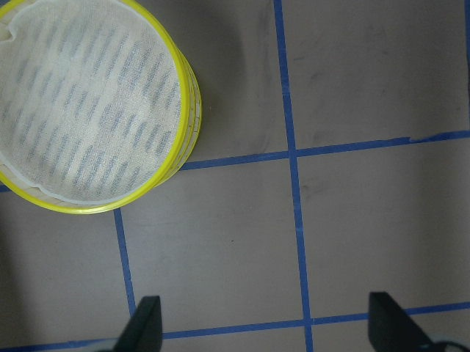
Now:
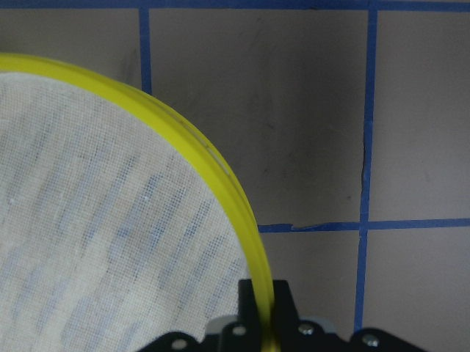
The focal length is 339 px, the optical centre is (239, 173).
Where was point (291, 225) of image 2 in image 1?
[409, 138]
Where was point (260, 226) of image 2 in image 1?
[382, 141]
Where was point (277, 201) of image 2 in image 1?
[396, 117]
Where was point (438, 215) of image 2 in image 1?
out of view
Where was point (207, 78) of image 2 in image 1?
[329, 17]
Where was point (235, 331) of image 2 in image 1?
on the gripper
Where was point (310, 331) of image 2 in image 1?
on the gripper
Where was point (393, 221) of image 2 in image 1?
out of view
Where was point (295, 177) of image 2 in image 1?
[409, 94]
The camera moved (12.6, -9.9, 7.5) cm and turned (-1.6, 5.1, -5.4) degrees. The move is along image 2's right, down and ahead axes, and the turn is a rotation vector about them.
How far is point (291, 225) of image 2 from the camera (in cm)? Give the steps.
Match in image 1: (409, 138)
Lens distortion: small
With the camera's turn undone = (409, 138) rotated by (1.6, -5.1, 5.4) degrees = (376, 144)
Shift in x = 376 − 291 = 85 px
Pixels from centre = 376 − 239 = 137 px
Depth = (focal length × move right − pixels from centre × move ahead) ÷ shift = (339 × 12.6 − 137 × 7.5) ÷ 85 = (4271.4 − 1027.5) ÷ 85 = 3243.9 ÷ 85 = 38.2 cm
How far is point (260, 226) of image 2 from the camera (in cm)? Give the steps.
Match in image 1: (382, 141)
Lens distortion: small
With the camera's turn undone = (382, 141) rotated by (1.6, -5.1, 5.4) degrees = (351, 144)
Shift in x = 351 − 260 = 91 px
Pixels from centre = 351 − 239 = 112 px
Depth = (focal length × move right − pixels from centre × move ahead) ÷ shift = (339 × 12.6 − 112 × 7.5) ÷ 91 = (4271.4 − 840) ÷ 91 = 3431.4 ÷ 91 = 37.7 cm
